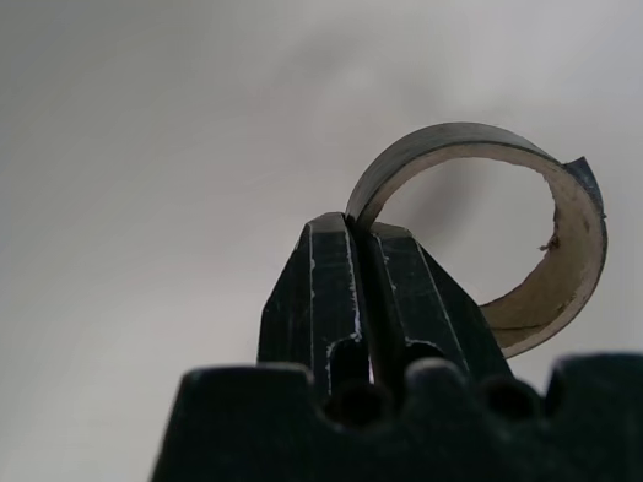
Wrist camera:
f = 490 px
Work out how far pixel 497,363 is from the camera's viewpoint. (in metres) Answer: The distance from the camera to pixel 497,363 is 0.065 meters.
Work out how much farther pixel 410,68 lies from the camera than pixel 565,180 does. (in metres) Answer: Along the optical axis, pixel 410,68 is offset behind pixel 565,180 by 0.042 meters.
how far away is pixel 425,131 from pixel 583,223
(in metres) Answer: The distance from pixel 583,223 to pixel 425,131 is 0.045 meters.
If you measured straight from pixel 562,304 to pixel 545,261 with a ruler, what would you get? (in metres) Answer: The actual distance between pixel 562,304 and pixel 545,261 is close to 0.014 meters.
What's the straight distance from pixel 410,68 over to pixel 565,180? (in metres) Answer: The actual distance between pixel 410,68 and pixel 565,180 is close to 0.059 meters.
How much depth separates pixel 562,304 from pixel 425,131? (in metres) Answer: Taking pixel 562,304 as the reference, pixel 425,131 is farther away by 0.026 meters.
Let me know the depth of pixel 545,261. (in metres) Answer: Pixel 545,261 appears at a camera distance of 0.108 meters.
